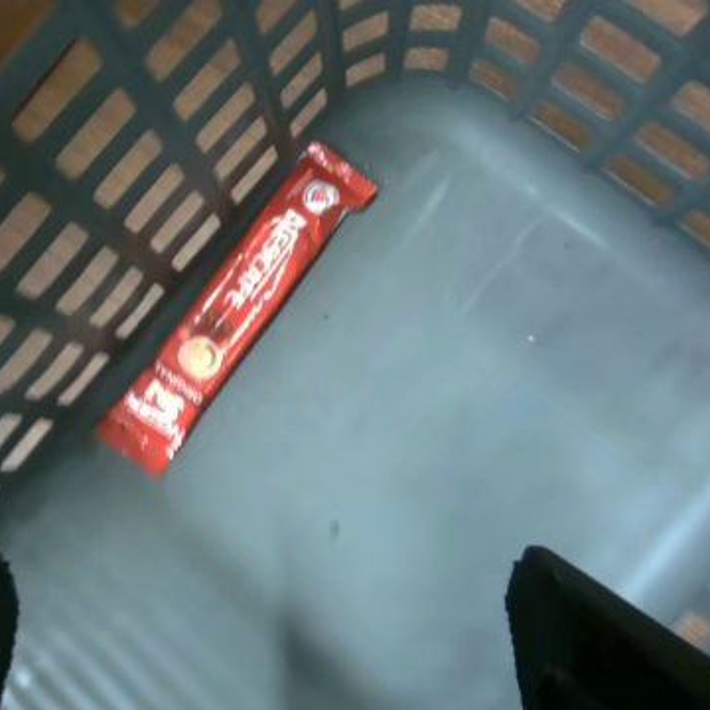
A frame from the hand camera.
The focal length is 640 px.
(1) If the photo were mistakenly rotated 180 degrees and then flipped top-to-bottom, which side of centre would the red packet located at 148,425 be on, left or right?
Solution: right
(2) Which side of the frame should the arm head for if it wants to avoid the red packet located at 148,425: left or right?
Solution: right
